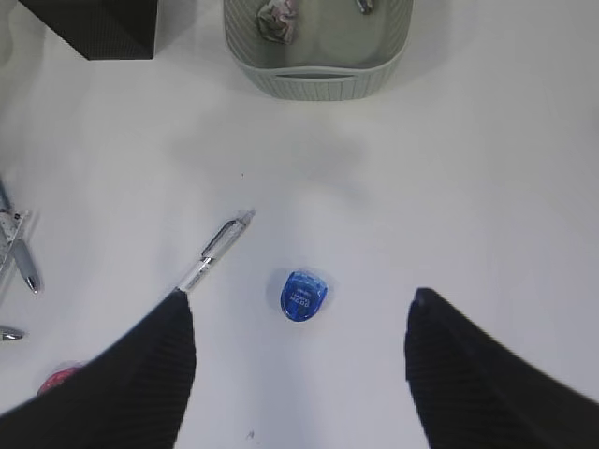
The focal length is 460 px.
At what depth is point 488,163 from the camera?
420mm

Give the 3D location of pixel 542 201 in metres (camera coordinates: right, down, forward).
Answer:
(0.214, -0.005, 0.410)

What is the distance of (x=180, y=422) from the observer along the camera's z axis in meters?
0.108

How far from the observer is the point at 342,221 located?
1.397 feet

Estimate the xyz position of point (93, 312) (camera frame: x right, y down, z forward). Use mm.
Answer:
(-196, 100, 436)

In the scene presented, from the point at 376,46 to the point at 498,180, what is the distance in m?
0.172

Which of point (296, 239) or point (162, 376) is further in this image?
point (296, 239)

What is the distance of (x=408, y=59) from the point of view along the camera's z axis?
0.444m

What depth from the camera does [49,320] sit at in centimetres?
43.9

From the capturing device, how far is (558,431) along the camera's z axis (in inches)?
2.43

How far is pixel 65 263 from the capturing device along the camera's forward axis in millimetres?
447

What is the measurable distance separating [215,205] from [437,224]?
20.8cm

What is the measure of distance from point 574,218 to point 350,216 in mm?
194

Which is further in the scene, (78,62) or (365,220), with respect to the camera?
(78,62)

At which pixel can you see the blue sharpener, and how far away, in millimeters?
(303, 296), 400 millimeters

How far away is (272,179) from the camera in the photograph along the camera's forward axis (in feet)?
1.441

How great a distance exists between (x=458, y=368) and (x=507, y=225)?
35.8cm
